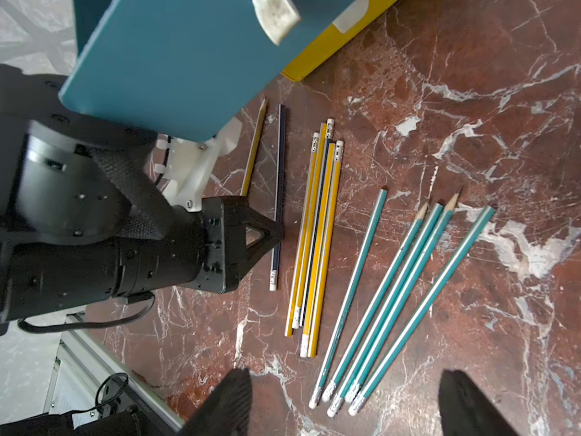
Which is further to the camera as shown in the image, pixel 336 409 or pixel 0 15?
pixel 0 15

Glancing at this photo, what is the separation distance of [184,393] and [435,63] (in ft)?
1.42

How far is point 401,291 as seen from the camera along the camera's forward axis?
24.8cm

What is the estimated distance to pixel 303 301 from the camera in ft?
1.02

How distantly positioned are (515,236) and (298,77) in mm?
257

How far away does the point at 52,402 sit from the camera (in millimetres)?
669

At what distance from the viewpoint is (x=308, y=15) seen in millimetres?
137

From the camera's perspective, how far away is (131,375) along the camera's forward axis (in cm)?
51.1

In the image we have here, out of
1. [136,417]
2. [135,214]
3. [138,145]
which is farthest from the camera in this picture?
[136,417]

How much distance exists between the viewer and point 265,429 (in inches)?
13.15

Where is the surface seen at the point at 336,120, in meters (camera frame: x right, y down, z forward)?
(0.047, -0.092, 0.318)

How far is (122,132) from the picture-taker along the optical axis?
16.9 cm

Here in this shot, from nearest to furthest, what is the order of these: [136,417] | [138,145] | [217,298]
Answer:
[138,145] → [217,298] → [136,417]

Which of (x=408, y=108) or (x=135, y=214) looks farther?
(x=408, y=108)

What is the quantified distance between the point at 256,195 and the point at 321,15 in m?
0.26

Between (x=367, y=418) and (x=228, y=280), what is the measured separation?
0.15m

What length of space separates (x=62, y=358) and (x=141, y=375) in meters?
0.27

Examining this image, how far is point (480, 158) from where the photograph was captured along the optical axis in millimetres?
221

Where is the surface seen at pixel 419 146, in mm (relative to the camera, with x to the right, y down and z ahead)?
(109, -56, 256)

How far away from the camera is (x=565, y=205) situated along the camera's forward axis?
184 millimetres

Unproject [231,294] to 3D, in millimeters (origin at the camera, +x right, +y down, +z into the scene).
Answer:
(-63, 80, 392)

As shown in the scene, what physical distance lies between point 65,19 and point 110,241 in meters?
0.58

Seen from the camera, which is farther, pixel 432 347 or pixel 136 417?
pixel 136 417
